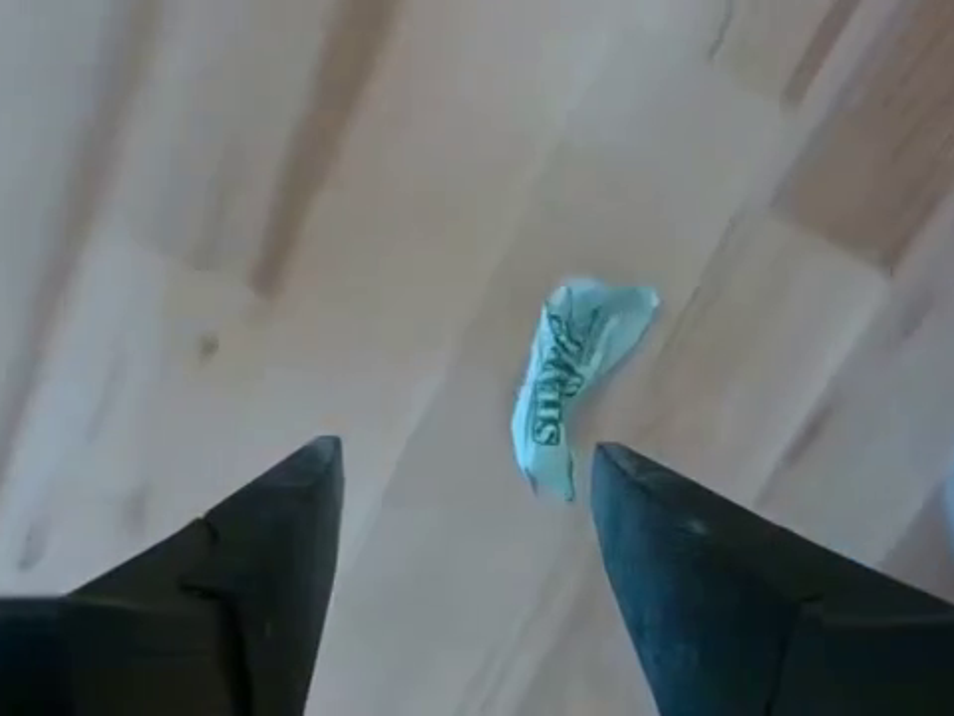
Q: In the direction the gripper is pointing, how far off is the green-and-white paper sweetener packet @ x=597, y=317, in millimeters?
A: Approximately 55 mm.
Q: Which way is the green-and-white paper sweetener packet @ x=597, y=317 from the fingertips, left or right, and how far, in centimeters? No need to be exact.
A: 3 cm right to line up with the green-and-white paper sweetener packet @ x=597, y=317.
